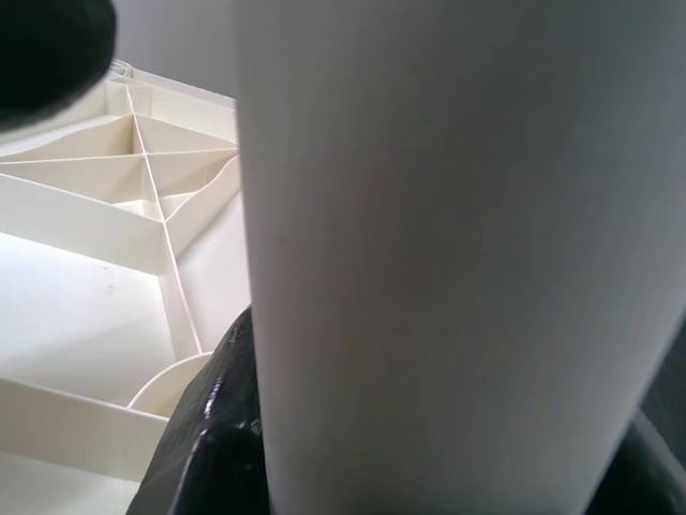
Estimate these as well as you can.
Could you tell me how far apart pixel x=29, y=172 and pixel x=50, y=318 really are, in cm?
14.8
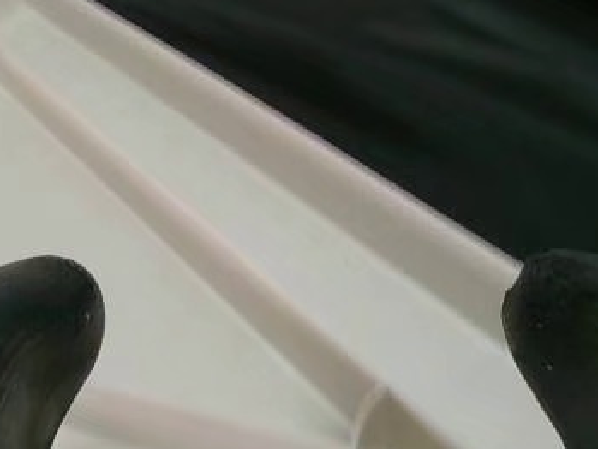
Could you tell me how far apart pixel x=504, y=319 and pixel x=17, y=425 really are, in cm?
7.2
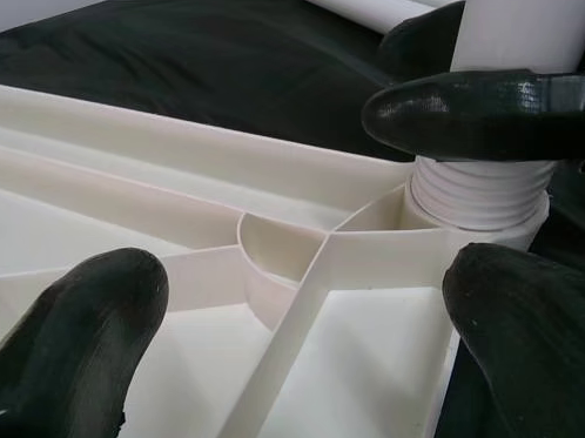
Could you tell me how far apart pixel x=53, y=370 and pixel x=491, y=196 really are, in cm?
14.7
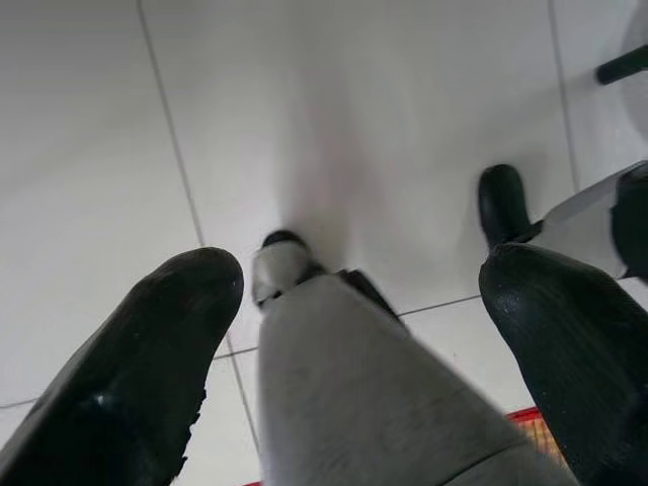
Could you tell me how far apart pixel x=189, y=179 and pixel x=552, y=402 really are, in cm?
58.3
